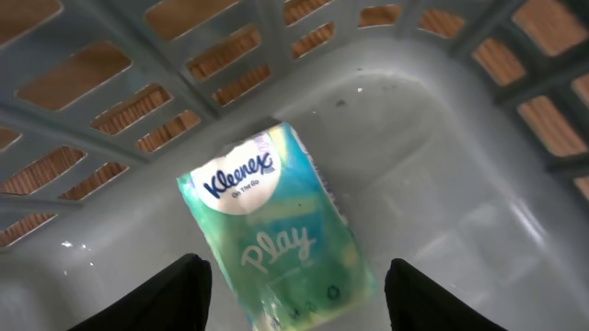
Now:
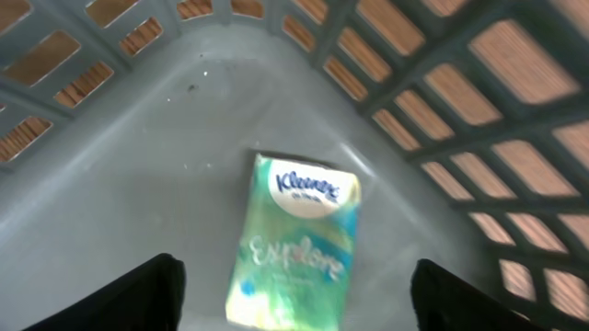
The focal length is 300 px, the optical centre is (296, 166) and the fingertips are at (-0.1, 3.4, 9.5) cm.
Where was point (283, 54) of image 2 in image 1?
[460, 82]
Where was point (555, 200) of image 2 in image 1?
out of view
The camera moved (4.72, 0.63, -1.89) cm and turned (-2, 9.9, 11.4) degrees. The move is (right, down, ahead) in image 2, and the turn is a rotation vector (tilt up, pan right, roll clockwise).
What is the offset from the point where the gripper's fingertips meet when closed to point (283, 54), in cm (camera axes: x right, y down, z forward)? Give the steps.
In image 1: (460, 82)
Lens distortion: small
With the camera's turn undone = (460, 82) rotated by (2, -9.9, -11.4) degrees = (381, 53)
Disparity in x = 381 − 283 = 98 px
Pixels from centre = 381 − 296 = 85 px
Depth = (focal length × move right − pixels from centre × move ahead) ÷ disparity = (300 × 4.72 − 85 × (-1.89)) ÷ 98 = (1416 − (-160.65)) ÷ 98 = 1576.65 ÷ 98 = 16.1 cm
Right of the camera = (x − centre x) × depth ÷ focal length = (283 − 296) × 16.1 ÷ 300 = -0.7 cm
Down from the camera = (y − centre y) × depth ÷ focal length = (54 − 166) × 16.1 ÷ 300 = -6.0 cm
Offset = (right, down, depth) − fingertips = (-0.7, -6.0, 16.1) − (-0.1, 3.4, 9.5) = (-0.6, -9.4, 6.6) cm
Between the fingers? no
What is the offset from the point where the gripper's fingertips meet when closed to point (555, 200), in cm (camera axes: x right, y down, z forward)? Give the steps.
In image 1: out of view, so can't triangulate
Depth by eye ≈ 10.2 cm
Right of the camera = (x − centre x) × depth ÷ focal length = (555 − 296) × 10.2 ÷ 300 = 8.8 cm
Down from the camera = (y − centre y) × depth ÷ focal length = (200 − 166) × 10.2 ÷ 300 = 1.2 cm
Offset = (right, down, depth) − fingertips = (8.8, 1.2, 10.2) − (-0.1, 3.4, 9.5) = (8.9, -2.2, 0.7) cm
Between the fingers? no
